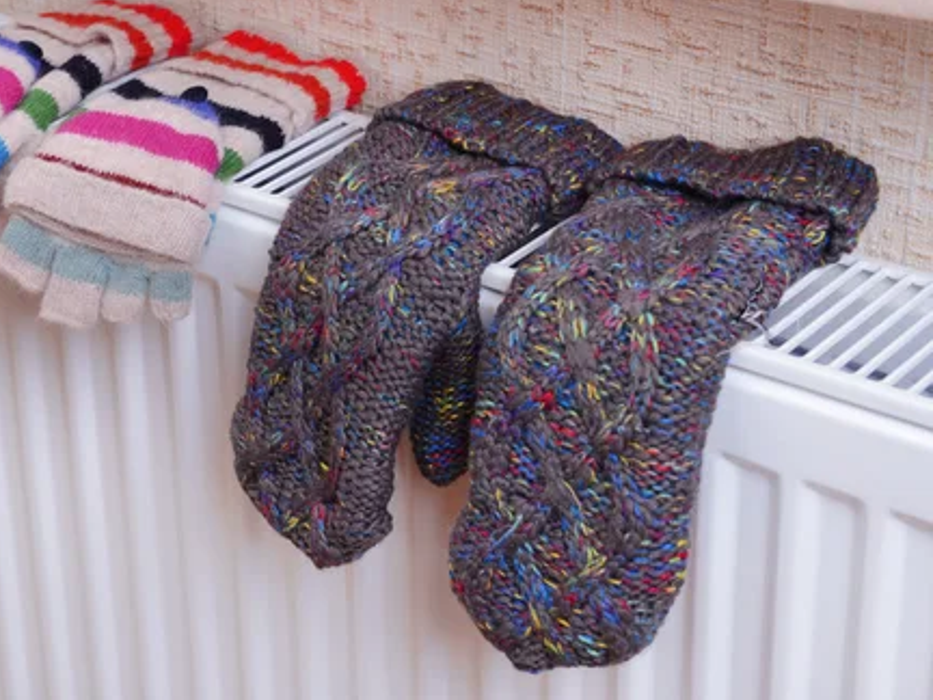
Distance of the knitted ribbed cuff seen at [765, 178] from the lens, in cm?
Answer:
108.2cm
